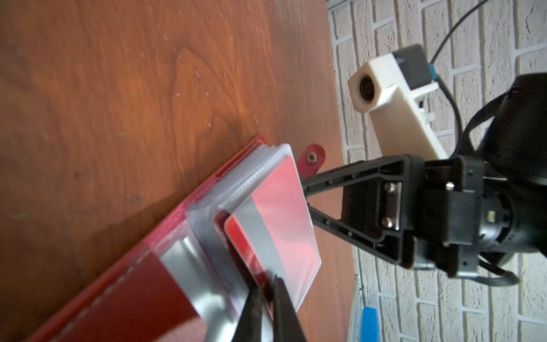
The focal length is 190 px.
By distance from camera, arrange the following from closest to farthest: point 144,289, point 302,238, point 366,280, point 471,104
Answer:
point 144,289 → point 302,238 → point 471,104 → point 366,280

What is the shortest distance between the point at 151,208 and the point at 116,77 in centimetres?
4.3

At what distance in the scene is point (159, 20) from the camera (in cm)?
7.9

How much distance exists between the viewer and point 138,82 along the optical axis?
0.230 ft

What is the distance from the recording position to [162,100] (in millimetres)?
78

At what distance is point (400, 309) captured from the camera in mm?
559

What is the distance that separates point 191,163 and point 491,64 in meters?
0.62

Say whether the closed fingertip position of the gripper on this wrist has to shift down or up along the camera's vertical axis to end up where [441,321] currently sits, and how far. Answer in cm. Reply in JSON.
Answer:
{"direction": "down", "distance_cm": 30.8}

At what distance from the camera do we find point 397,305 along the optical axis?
560 millimetres

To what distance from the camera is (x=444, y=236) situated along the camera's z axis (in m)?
0.10

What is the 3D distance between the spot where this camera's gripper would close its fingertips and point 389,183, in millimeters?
97

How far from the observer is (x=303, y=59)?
0.857ft

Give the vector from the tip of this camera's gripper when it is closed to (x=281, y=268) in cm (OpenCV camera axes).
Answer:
(0.7, -0.9, 0.2)

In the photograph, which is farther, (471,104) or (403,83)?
(471,104)

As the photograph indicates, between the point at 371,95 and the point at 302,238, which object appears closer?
the point at 302,238

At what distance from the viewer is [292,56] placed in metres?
0.22

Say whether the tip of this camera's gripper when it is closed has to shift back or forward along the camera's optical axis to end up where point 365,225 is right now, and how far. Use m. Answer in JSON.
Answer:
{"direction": "forward", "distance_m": 0.042}

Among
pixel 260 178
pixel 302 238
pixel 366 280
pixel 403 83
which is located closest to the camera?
pixel 260 178

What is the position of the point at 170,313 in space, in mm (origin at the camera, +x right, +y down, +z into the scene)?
(-35, 45, 68)

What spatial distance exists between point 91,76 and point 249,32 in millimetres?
117

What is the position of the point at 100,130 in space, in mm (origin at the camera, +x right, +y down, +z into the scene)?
(-52, -14, 59)

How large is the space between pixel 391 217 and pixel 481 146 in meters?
0.11

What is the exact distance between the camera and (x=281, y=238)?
9.7cm

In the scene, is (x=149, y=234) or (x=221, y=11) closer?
(x=149, y=234)

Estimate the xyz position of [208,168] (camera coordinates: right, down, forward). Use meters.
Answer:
(-0.030, -0.005, 0.096)

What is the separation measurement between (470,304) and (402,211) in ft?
2.04

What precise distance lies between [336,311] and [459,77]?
526mm
